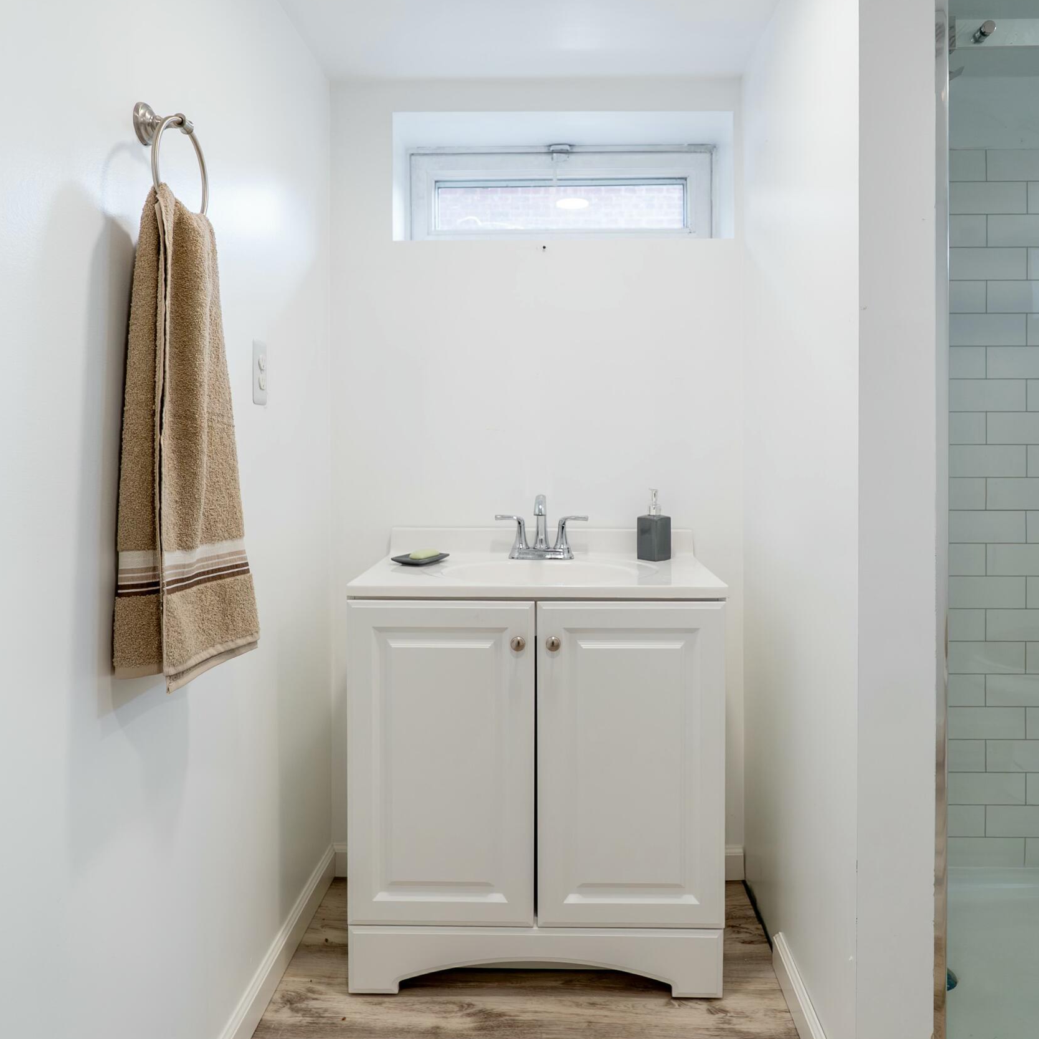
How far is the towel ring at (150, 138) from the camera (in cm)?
115.0
